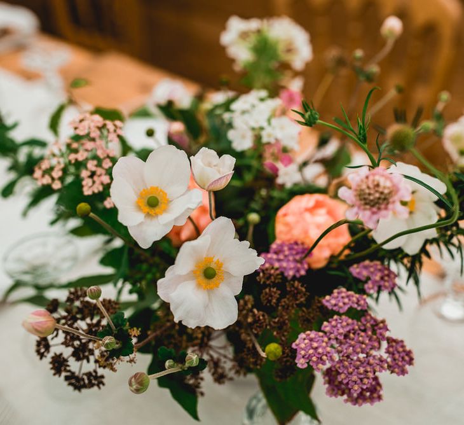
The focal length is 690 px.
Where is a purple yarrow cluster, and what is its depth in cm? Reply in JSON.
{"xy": [353, 356], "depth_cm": 42.9}
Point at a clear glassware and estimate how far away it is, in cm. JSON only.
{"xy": [40, 258], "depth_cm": 65.6}
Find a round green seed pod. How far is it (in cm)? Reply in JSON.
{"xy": [401, 137], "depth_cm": 49.3}
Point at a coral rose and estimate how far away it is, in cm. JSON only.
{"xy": [313, 225], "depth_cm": 48.1}
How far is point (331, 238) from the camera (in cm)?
48.2
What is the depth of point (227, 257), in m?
0.420
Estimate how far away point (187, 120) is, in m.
0.636
